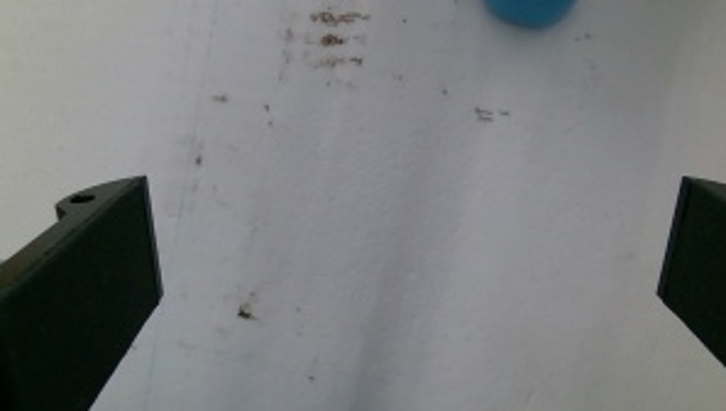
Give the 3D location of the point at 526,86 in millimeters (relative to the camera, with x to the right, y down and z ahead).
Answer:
(76, -55, 244)

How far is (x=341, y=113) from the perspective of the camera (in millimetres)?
251

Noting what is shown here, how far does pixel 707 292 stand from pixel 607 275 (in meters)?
0.159

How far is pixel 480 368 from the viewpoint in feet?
0.790

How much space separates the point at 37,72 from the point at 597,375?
1.000 ft

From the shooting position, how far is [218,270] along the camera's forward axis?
0.252 meters

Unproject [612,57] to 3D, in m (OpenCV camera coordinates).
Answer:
(0.115, -0.068, 0.242)

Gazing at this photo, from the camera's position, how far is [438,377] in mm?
242

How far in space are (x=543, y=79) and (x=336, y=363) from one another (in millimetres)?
162

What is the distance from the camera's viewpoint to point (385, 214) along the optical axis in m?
0.247

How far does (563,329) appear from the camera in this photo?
0.783 feet

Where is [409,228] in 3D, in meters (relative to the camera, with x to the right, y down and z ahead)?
(0.021, 0.011, 0.246)

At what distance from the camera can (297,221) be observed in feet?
0.821

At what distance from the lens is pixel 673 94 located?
23.9 centimetres

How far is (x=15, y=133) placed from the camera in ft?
0.865

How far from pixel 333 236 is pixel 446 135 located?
7.0cm

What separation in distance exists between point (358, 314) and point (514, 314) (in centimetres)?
7.1

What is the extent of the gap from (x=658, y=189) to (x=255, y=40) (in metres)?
0.200

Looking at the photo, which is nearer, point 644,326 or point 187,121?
point 644,326
